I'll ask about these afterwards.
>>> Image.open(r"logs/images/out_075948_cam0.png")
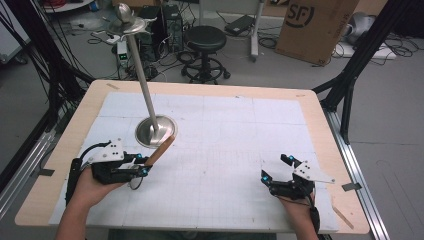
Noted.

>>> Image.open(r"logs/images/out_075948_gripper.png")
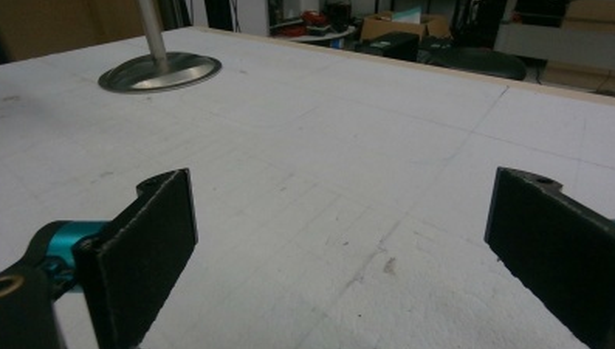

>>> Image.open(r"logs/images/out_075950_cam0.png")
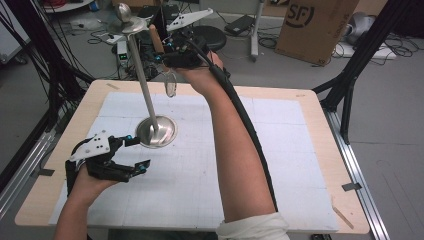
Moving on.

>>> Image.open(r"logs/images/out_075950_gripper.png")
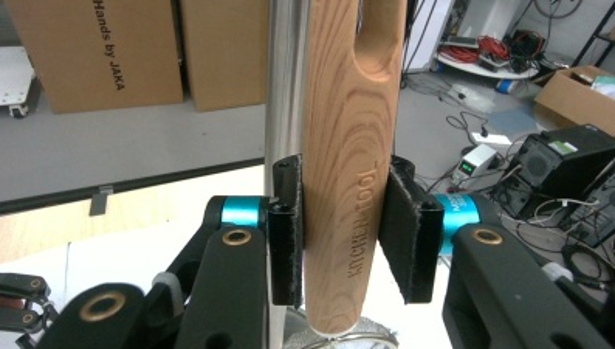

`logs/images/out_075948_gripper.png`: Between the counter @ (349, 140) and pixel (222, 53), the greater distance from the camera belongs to pixel (222, 53).
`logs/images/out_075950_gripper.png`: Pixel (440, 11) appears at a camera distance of 225.3 cm.
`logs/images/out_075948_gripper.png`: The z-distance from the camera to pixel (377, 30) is 264.1 cm.
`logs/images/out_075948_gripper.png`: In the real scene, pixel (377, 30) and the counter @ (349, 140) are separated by 267.1 cm, point to point.
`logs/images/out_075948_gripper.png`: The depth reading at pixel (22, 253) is 17.5 cm.
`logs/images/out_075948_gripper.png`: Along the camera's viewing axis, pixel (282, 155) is 25.0 cm out.
